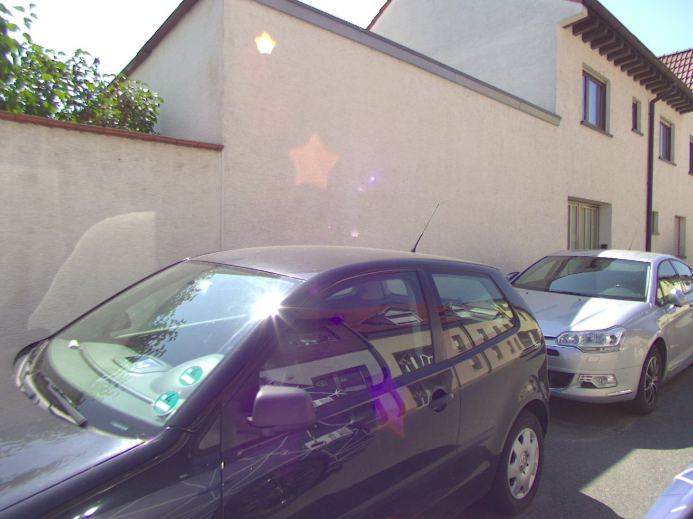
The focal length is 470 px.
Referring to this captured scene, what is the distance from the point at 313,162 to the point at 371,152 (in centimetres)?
96

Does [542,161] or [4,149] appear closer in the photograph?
[4,149]

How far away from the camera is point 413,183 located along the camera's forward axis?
6452 millimetres

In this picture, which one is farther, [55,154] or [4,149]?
[55,154]

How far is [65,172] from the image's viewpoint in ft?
11.4

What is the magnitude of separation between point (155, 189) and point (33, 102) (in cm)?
117

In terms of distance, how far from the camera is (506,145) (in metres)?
8.08

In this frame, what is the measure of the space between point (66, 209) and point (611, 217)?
12.1m

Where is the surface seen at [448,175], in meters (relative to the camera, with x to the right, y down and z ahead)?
(1.47, -1.18, 6.96)

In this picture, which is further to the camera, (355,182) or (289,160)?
(355,182)

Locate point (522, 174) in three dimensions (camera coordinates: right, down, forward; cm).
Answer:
(308, -144, 853)

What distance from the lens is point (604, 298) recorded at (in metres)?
4.91

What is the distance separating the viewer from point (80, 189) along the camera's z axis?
3.53m

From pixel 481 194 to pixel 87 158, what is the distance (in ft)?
19.0

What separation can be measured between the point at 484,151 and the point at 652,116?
30.5ft

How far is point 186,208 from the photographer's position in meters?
4.16

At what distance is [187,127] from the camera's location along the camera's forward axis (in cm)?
493

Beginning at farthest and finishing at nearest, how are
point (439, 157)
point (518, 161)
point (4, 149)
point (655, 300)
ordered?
point (518, 161) > point (439, 157) > point (655, 300) > point (4, 149)

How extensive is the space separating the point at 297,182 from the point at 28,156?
2526 mm

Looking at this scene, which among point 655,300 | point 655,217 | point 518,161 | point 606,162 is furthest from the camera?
point 655,217

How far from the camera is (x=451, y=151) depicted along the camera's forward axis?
22.9 feet

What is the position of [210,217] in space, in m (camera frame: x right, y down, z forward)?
(-1.28, -0.37, 4.34)

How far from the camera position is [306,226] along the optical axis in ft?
16.9
